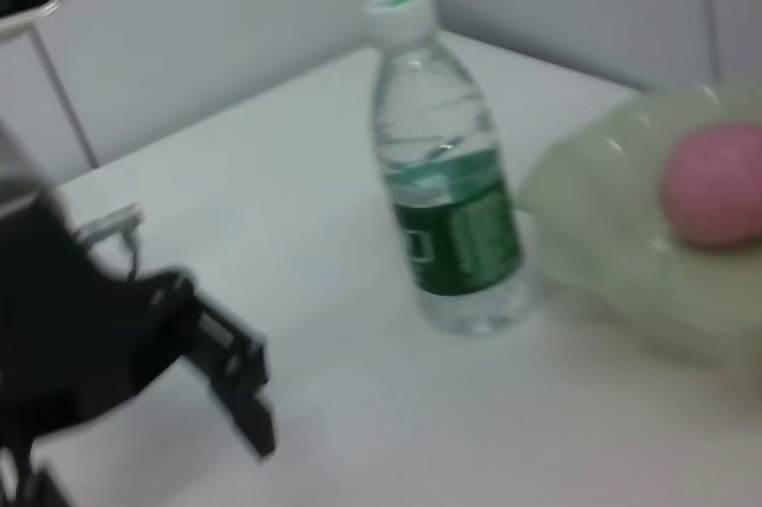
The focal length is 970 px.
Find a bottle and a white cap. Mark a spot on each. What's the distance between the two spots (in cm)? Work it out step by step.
Bottle: pixel (437, 151), depth ≈ 45.2 cm
White cap: pixel (402, 15), depth ≈ 43.3 cm
Gap in the image plane ≈ 6.4 cm
Depth gap = 45.2 − 43.3 = 1.9 cm
Total distance = √(gap in the image plane² + depth gap²) = √(6.4² + 1.9²) = 6.7 cm
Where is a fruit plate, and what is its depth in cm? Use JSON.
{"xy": [626, 250], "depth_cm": 50.7}
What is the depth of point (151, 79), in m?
0.874
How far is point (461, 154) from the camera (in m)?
0.453
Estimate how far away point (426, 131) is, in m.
0.450
